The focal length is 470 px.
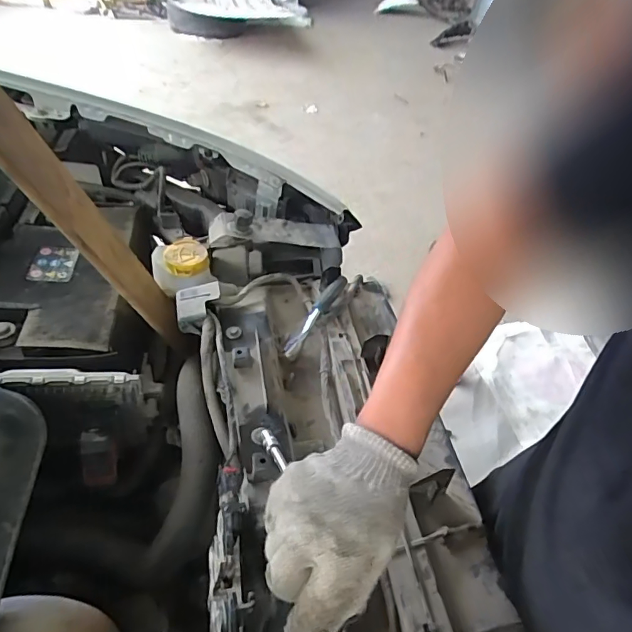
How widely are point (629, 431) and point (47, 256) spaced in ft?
2.345

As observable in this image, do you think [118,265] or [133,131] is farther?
[133,131]

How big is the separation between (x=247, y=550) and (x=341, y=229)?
0.543 meters

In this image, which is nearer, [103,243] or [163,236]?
[103,243]

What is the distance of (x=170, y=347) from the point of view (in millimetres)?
697

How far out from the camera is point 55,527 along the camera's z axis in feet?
1.897

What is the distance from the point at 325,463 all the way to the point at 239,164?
0.555 m

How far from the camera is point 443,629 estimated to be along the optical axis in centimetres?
38.3

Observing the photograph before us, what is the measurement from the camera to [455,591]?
42.0cm

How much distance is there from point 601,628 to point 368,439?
16.9 centimetres

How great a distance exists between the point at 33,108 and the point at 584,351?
189.0 centimetres

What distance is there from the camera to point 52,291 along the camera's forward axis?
63.1 cm

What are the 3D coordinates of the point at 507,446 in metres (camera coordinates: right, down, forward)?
(0.590, 0.403, 1.446)

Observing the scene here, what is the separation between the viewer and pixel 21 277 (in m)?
0.639

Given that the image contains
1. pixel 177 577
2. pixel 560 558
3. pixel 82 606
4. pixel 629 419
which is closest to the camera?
pixel 629 419

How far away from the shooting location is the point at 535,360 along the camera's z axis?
5.860ft

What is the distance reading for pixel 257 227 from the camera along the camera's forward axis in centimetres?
69.4

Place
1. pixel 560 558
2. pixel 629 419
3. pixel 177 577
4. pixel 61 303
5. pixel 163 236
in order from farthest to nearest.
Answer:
pixel 163 236 → pixel 61 303 → pixel 177 577 → pixel 560 558 → pixel 629 419

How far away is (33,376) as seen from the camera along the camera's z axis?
0.525 m

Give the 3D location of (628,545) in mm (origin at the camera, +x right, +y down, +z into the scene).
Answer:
(154, 113, 232)

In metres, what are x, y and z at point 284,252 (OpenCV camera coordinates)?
(-0.052, -0.106, 0.790)

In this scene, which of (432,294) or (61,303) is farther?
(61,303)

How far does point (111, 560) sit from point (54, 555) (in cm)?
6.4
